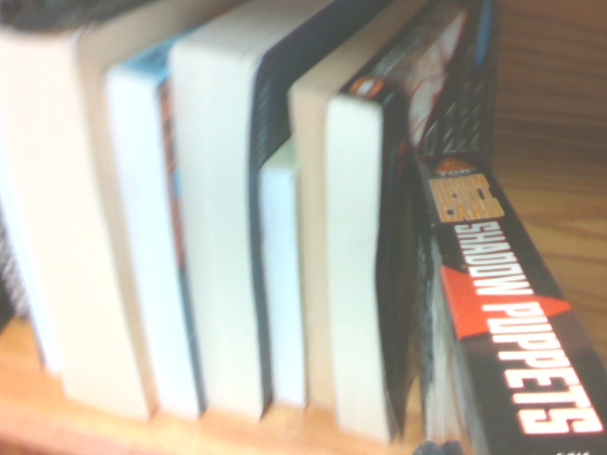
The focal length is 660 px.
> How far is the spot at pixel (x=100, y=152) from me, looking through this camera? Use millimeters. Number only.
194
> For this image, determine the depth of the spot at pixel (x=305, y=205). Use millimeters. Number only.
202
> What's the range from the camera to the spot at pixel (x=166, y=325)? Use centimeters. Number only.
22.7
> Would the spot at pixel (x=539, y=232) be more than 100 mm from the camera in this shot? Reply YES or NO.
YES.
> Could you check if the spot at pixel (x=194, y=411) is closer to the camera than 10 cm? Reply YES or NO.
NO.
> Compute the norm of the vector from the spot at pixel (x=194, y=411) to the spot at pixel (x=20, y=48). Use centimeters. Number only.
13.4
